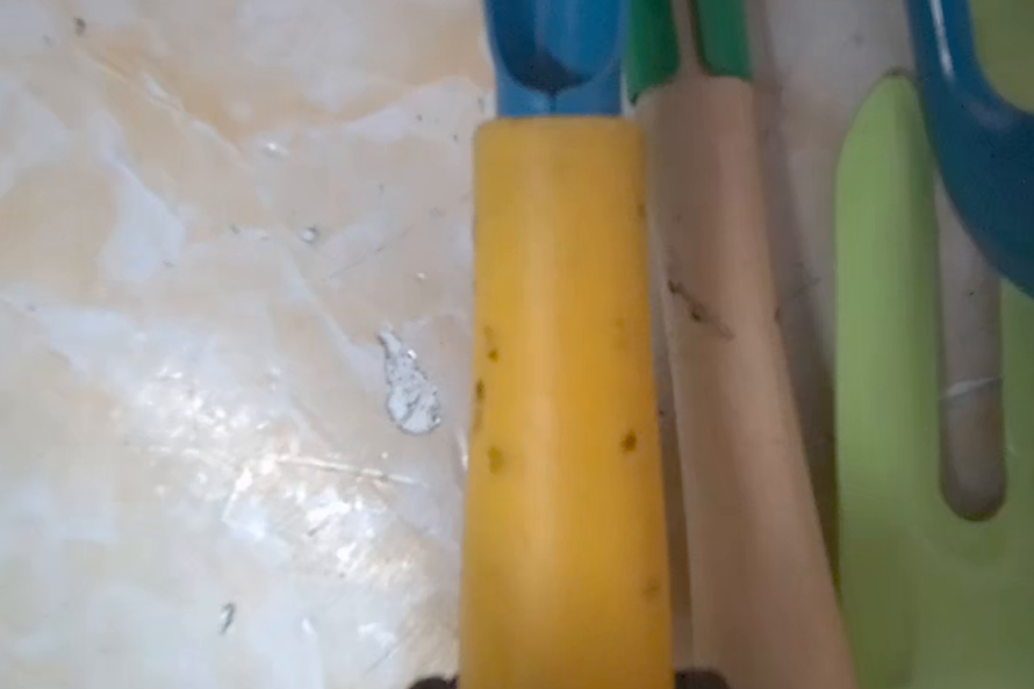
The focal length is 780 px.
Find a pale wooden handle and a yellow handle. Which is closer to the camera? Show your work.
Pale wooden handle: at (765, 600), depth ≈ 10.4 cm
Yellow handle: at (564, 575), depth ≈ 7.3 cm
Depths: 7.3 < 10.4
Closer to the camera: yellow handle
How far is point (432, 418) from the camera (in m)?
0.130
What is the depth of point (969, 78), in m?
0.111
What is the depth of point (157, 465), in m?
0.132
